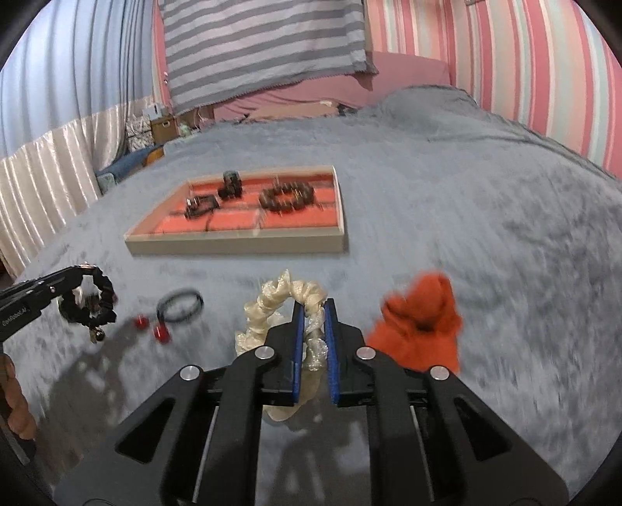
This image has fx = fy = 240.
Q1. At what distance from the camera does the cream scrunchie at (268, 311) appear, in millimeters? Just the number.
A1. 125

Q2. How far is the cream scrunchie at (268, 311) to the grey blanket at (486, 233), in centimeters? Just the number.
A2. 30.7

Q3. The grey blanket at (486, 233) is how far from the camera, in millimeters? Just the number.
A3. 268

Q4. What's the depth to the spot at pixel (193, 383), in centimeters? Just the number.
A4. 5.7

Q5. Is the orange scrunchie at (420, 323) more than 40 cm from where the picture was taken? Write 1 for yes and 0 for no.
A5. 0

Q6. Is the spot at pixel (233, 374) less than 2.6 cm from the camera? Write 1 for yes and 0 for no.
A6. 0

